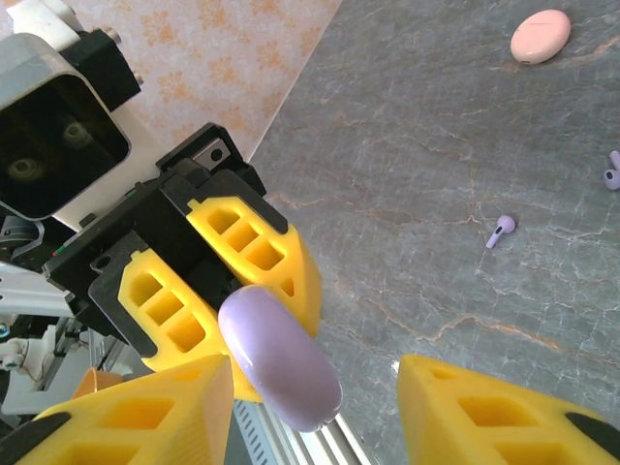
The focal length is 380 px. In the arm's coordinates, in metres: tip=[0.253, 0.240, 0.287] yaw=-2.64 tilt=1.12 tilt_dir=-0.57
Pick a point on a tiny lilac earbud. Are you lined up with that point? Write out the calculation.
Tiny lilac earbud: at (507, 225)
Going straight down, the gripper lands at: (583, 400)
Offset right in the picture ≈ -0.017 m
Offset up in the picture ≈ 0.140 m
Picture right, in the arm's axes = (cos(yaw), sin(yaw)) = (cos(-2.64), sin(-2.64)) = (-0.877, -0.481)
Picture up, in the arm's axes = (-sin(yaw), cos(yaw)) = (0.481, -0.877)
Move = offset right × picture right + offset up × picture up = -0.017 × (-0.877, -0.481) + 0.140 × (0.481, -0.877) = (0.082, -0.115) m
New position = tip + move = (0.253, 0.240) + (0.082, -0.115) = (0.335, 0.125) m
Length of the move = √(0.082² + (-0.115)²) = 0.141 m
Lined up (within 0.02 m)? 0.141 ≥ 0.02, so no
